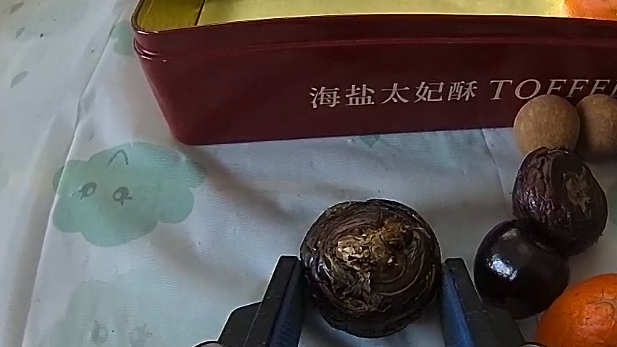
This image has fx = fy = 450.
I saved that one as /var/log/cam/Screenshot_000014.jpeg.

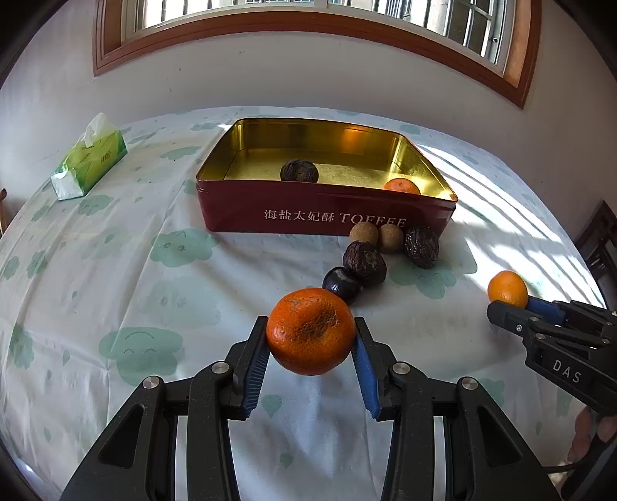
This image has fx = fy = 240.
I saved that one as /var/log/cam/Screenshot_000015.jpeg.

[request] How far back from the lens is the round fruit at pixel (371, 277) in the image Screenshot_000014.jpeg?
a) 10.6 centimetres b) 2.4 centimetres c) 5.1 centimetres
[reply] a) 10.6 centimetres
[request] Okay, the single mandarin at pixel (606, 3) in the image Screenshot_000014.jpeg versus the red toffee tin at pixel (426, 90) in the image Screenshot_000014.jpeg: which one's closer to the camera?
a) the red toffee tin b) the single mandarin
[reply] a) the red toffee tin
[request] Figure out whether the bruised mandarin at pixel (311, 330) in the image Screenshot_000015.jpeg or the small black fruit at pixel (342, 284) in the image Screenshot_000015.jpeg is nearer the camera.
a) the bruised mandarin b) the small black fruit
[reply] a) the bruised mandarin
